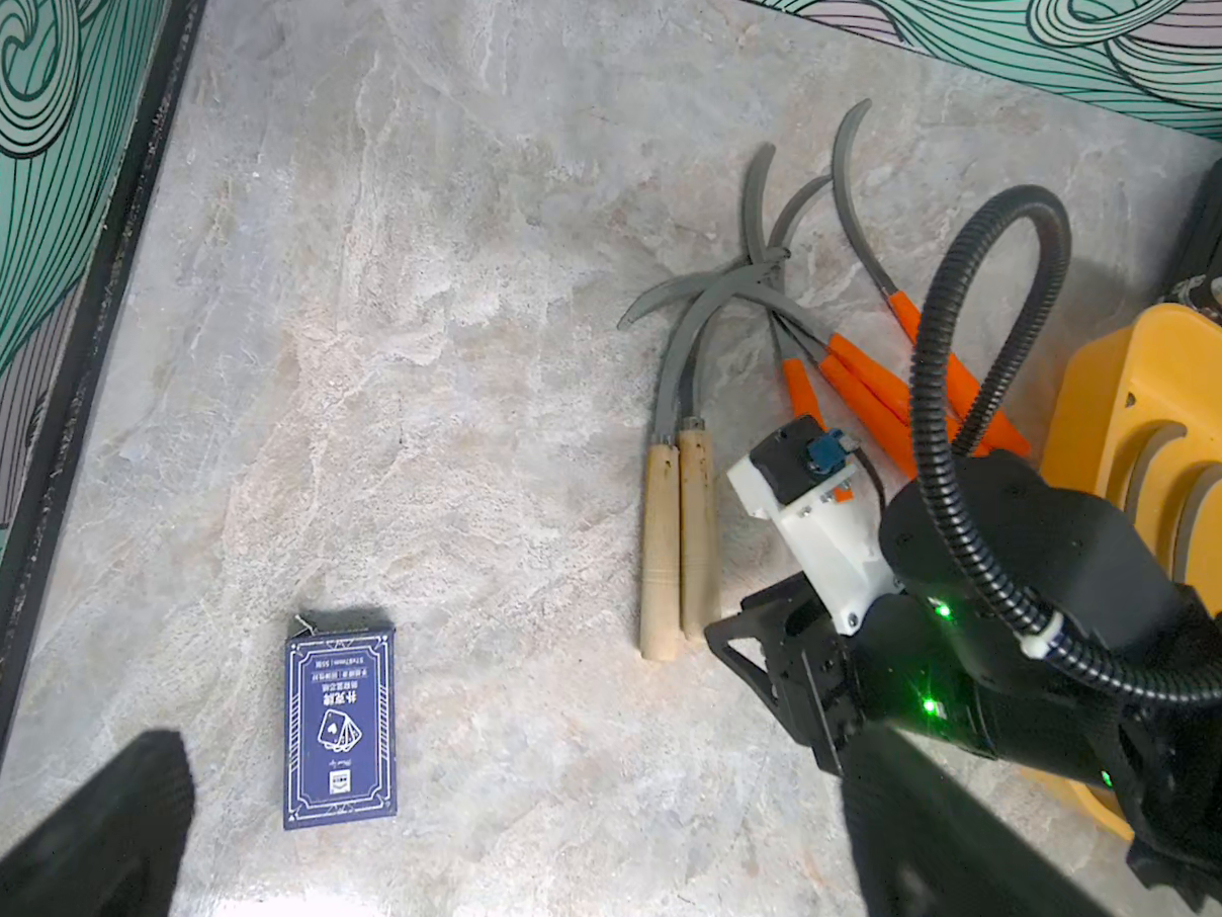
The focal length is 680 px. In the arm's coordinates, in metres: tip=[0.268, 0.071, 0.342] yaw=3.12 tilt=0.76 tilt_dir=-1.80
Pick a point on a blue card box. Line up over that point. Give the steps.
Blue card box: pixel (340, 732)
Going straight down, the gripper lands at: (406, 609)
Offset right in the picture ≈ -0.035 m
Offset up in the picture ≈ -0.059 m
Picture right, in the arm's axes = (cos(yaw), sin(yaw)) = (cos(3.12), sin(3.12)) = (-1.000, 0.022)
Picture up, in the arm's axes = (-sin(yaw), cos(yaw)) = (-0.022, -1.000)
Move = offset right · picture right + offset up · picture up = -0.035 · (-1.000, 0.022) + (-0.059) · (-0.022, -1.000) = (0.036, 0.058) m
New position = tip + move = (0.268, 0.071) + (0.036, 0.058) = (0.304, 0.129) m
Length of the move = √(0.036² + 0.058²) = 0.068 m
Already lined up (within 0.02 m)? 0.068 ≥ 0.02, so no
